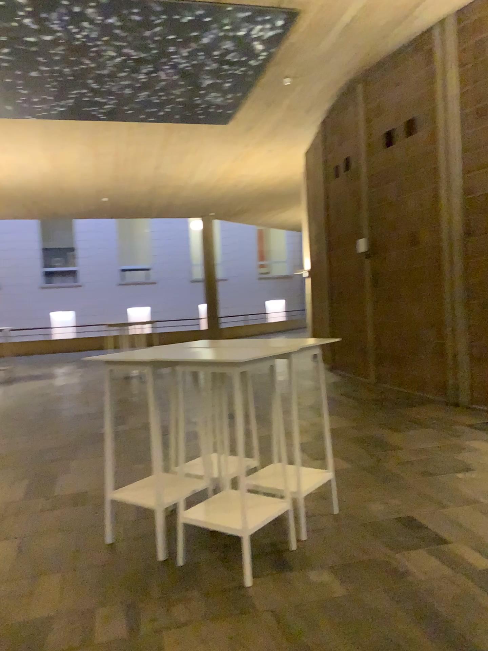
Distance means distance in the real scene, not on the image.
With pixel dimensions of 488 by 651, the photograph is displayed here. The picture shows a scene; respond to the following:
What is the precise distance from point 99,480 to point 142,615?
2.03 meters

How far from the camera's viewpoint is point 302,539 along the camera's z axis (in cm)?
325

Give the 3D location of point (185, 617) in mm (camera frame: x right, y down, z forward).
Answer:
(-268, 1400, 2525)

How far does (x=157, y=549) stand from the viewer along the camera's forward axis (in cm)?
318

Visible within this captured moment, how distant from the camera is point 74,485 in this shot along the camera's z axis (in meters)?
4.38

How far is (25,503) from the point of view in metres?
4.11

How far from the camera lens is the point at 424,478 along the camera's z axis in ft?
13.7

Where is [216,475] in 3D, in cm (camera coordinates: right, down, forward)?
(-18, 107, 367)

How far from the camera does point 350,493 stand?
400cm

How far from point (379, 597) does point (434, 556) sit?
532 millimetres

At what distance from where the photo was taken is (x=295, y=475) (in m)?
3.46

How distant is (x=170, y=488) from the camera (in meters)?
3.39

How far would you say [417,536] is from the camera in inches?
126

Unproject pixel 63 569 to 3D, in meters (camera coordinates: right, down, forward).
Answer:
(-1.02, 1.42, 3.06)
